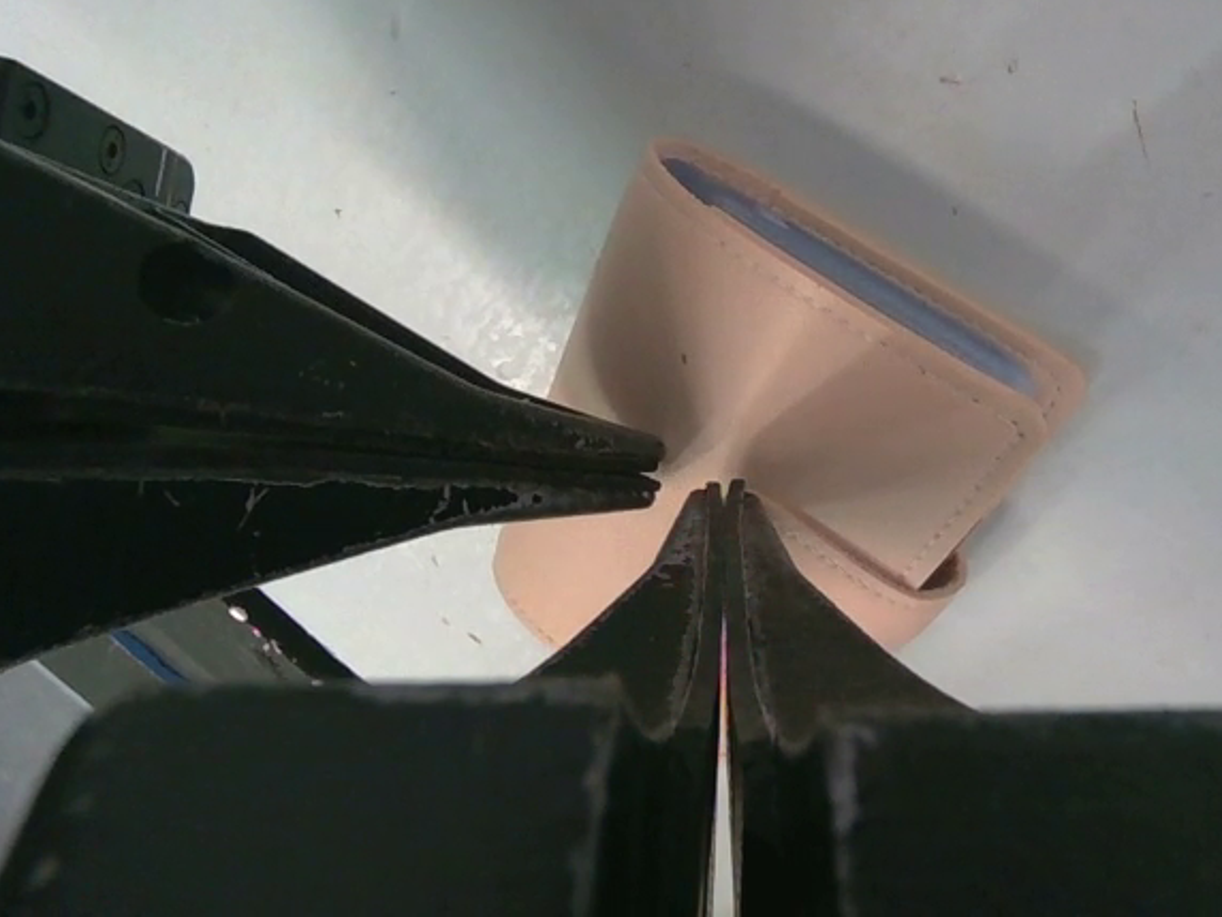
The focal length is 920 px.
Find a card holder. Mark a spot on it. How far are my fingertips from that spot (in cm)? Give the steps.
Where the fingertips would meet: pixel (724, 509), depth ≈ 14.9 cm
Card holder: pixel (829, 383), depth ≈ 13.4 cm
Forward = object depth - fingertip depth = 13.4 - 14.9 = -1.5 cm
Right of the fingertips ≈ 1.5 cm
Down from the fingertips ≈ -2.0 cm
Straight-line distance = √(forward² + right² + down²) = √((-1.5)² + 1.5² + (-2.0)²) = 2.9 cm
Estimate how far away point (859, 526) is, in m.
0.144
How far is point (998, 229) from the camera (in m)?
0.139
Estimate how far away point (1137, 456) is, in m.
0.150
